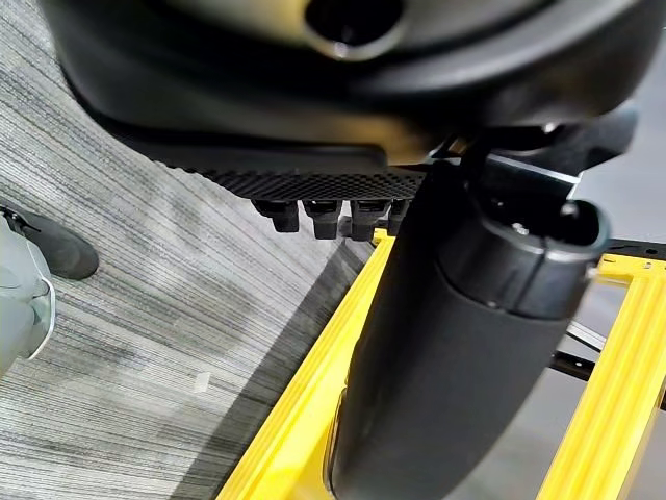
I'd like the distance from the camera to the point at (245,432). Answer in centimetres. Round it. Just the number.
71

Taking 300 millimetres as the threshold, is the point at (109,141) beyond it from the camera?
Yes.

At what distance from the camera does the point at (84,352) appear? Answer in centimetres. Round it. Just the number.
50

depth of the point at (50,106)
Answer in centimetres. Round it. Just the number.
41

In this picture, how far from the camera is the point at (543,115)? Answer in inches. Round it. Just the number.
2

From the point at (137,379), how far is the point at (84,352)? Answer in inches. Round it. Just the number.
4

